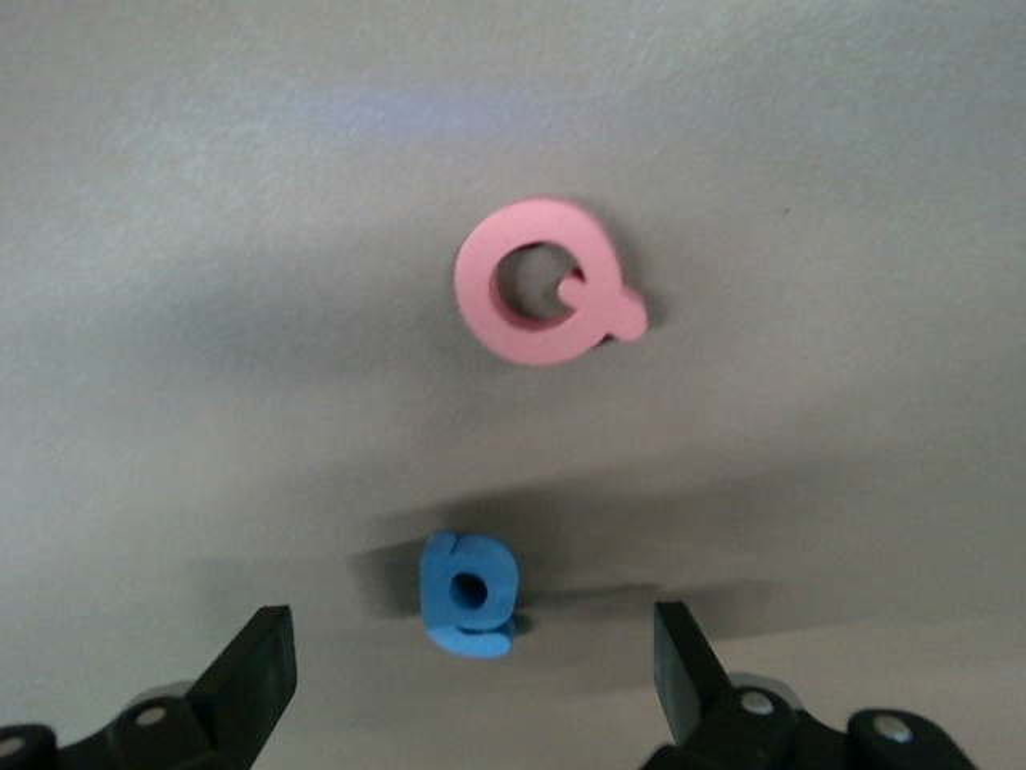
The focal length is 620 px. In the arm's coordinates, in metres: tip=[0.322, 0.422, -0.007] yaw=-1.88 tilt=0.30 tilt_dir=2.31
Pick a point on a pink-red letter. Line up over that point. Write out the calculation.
Pink-red letter: at (547, 284)
Going straight down, the gripper lands at: (475, 613)
Offset right in the picture ≈ 0.018 m
Offset up in the picture ≈ 0.089 m
Picture right, in the arm's axes = (cos(yaw), sin(yaw)) = (cos(-1.88), sin(-1.88)) = (-0.304, -0.953)
Picture up, in the arm's axes = (-sin(yaw), cos(yaw)) = (0.953, -0.304)
Move = offset right · picture right + offset up · picture up = 0.018 · (-0.304, -0.953) + 0.089 · (0.953, -0.304) = (0.079, -0.044) m
Target = tip + move = (0.322, 0.422) + (0.079, -0.044) = (0.401, 0.378) m
Distance to move = √(0.079² + (-0.044)²) = 0.090 m
Lined up to begin with (within 0.02 m)? 0.090 ≥ 0.02, so no
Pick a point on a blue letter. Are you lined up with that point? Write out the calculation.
Blue letter: at (468, 597)
Going straight down, the gripper lands at: (475, 613)
Offset right in the picture ≈ -0.001 m
Offset up in the picture ≈ 0.010 m
Picture right, in the arm's axes = (cos(yaw), sin(yaw)) = (cos(-1.88), sin(-1.88)) = (-0.304, -0.953)
Picture up, in the arm's axes = (-sin(yaw), cos(yaw)) = (0.953, -0.304)
Move = offset right · picture right + offset up · picture up = -0.001 · (-0.304, -0.953) + 0.010 · (0.953, -0.304) = (0.010, -0.002) m
Target = tip + move = (0.322, 0.422) + (0.010, -0.002) = (0.332, 0.420) m
Distance to move = √(0.010² + (-0.002)²) = 0.010 m
Lined up (within 0.02 m)? 0.010 < 0.02, so yes
